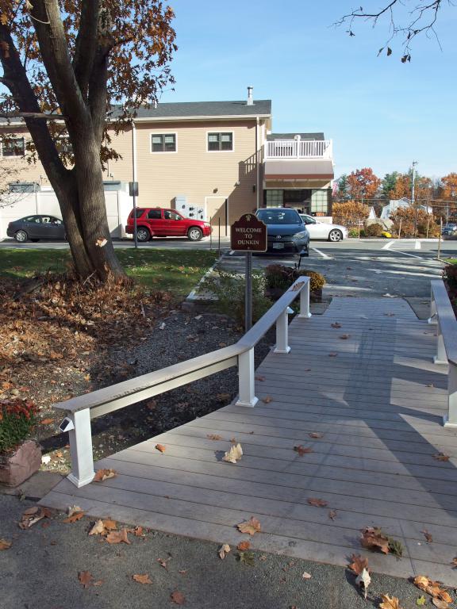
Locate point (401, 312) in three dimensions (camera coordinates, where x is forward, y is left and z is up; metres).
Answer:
(9.68, -2.91, -0.13)

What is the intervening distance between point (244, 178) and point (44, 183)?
12.1 m

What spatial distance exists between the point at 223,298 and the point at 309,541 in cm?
578

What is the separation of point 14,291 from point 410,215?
102 feet

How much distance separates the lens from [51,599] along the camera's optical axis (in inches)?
113

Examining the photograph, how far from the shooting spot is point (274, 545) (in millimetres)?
3248

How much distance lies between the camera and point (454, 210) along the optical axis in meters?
57.6

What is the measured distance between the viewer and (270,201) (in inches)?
1326

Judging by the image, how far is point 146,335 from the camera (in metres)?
8.66

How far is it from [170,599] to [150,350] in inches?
211

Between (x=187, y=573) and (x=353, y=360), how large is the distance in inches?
169

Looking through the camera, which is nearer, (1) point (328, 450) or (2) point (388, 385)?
(1) point (328, 450)

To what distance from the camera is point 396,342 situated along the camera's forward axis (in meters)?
7.66

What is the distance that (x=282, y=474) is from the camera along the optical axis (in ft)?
13.4

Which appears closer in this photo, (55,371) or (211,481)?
(211,481)

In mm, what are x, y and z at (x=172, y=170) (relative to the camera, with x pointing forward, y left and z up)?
(33188, 3232, 7770)

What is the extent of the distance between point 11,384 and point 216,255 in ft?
38.2

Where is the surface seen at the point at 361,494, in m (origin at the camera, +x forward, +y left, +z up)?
(3.81, -0.88, -1.26)

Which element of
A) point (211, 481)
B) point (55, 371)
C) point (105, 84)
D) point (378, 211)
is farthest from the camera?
point (378, 211)

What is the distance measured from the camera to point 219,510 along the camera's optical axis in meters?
3.63

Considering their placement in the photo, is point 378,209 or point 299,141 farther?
point 378,209

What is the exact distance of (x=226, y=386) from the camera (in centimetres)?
700

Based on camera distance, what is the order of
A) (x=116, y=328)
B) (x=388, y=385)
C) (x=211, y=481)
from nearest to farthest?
1. (x=211, y=481)
2. (x=388, y=385)
3. (x=116, y=328)
